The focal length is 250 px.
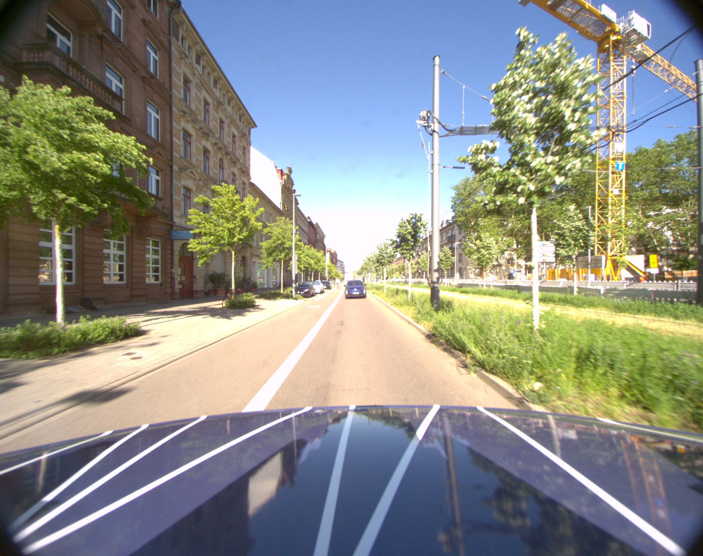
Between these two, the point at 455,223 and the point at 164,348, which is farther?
the point at 455,223

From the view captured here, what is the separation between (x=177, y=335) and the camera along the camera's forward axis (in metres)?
7.48

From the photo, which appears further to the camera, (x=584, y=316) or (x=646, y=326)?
(x=584, y=316)

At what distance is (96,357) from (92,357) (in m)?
0.05

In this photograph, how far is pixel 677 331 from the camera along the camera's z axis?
24.7 ft

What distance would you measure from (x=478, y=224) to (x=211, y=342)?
51012 millimetres

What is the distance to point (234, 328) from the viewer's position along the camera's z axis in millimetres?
8664

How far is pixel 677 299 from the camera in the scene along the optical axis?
10.5 metres

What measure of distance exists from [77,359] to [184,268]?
1372 centimetres

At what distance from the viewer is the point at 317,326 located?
901cm

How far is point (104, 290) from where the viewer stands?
465 inches

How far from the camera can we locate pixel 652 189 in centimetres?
3514

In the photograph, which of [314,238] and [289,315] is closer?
[289,315]

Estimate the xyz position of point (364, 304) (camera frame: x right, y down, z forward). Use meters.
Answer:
(0.87, 1.78, 16.39)

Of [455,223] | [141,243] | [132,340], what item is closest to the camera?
[132,340]

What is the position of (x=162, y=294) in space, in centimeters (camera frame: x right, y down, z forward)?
(-1155, 99, 1519)

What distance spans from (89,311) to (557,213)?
173 feet

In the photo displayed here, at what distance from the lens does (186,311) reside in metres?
12.3

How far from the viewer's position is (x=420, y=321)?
7.78m

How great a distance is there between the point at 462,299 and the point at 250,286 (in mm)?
20793

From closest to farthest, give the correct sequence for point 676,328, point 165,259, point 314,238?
point 676,328 < point 165,259 < point 314,238

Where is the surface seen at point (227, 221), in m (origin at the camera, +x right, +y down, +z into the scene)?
(-6.55, -2.97, 13.22)

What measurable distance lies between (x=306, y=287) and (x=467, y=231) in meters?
35.9
